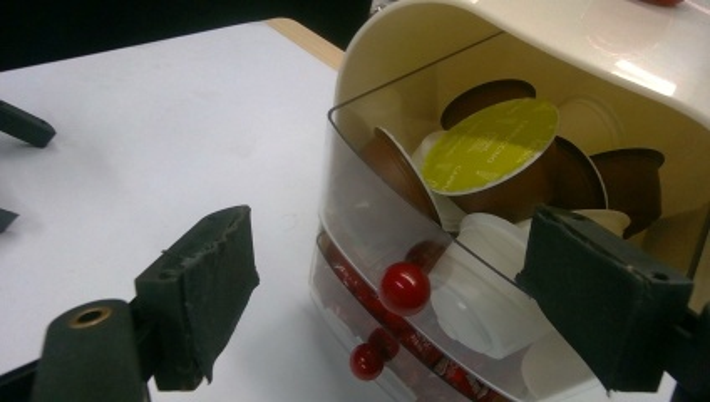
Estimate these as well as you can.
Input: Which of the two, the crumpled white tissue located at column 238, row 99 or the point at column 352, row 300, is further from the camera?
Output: No crumpled white tissue in this image
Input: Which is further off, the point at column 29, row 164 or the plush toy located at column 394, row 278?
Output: Can't see any plush toy
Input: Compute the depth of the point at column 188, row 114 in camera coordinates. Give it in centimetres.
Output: 37.0 cm
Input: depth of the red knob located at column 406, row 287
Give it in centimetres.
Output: 11.8 cm
